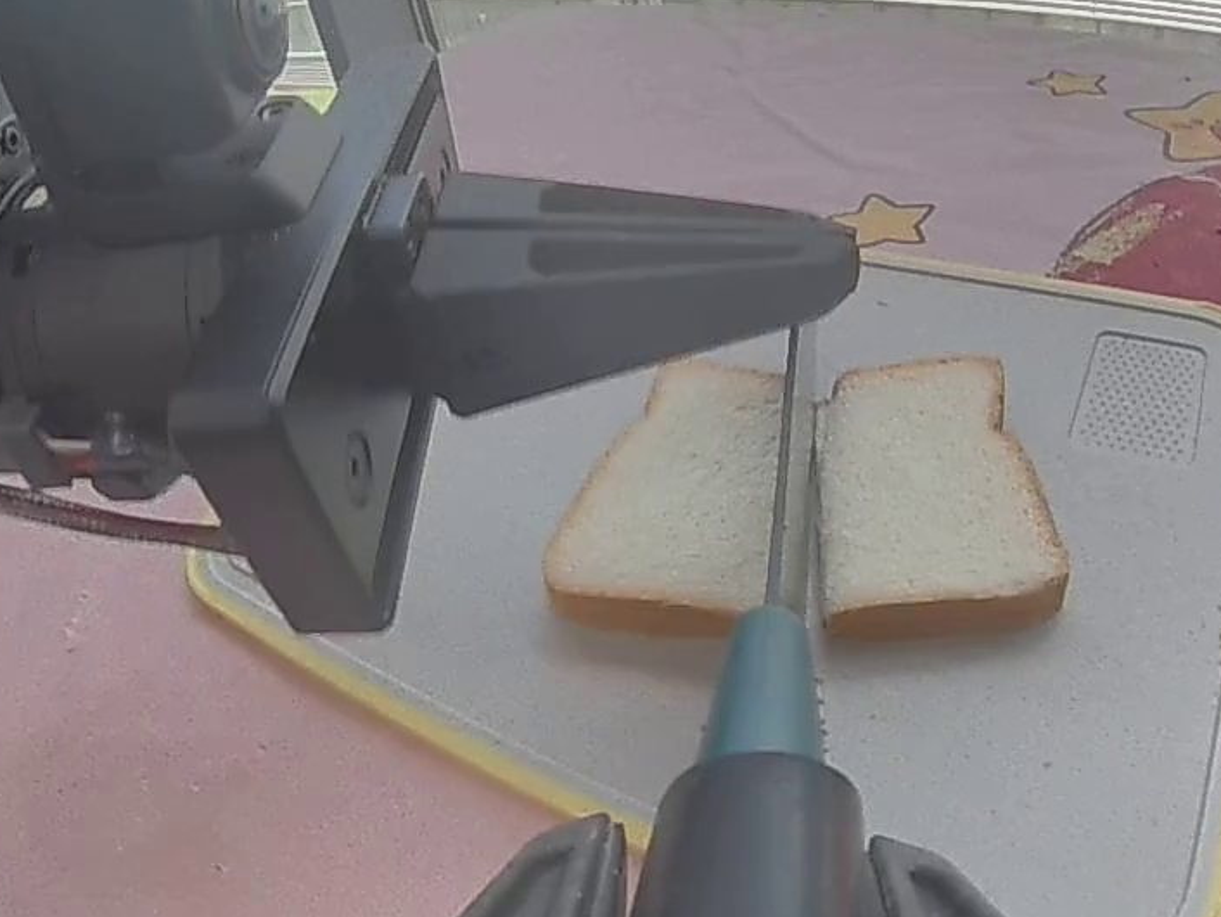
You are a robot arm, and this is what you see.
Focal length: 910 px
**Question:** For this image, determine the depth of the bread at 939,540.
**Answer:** It's roughly 179 millimeters from the lens.

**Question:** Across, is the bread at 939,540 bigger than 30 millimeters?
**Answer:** yes

